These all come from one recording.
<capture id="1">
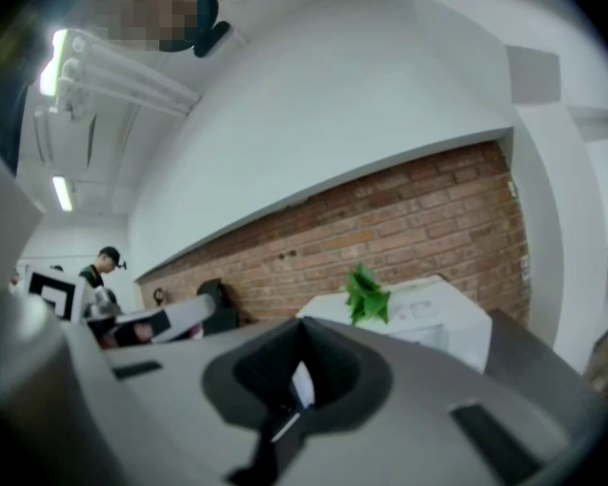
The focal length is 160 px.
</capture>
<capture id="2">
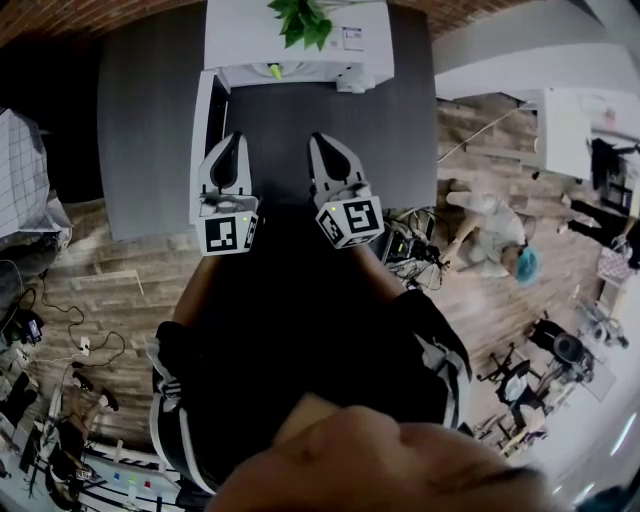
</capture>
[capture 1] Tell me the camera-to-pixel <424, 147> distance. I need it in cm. 40.8
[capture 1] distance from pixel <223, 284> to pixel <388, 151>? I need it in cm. 118.4
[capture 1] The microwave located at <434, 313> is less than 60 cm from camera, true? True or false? True.
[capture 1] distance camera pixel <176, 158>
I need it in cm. 116.3
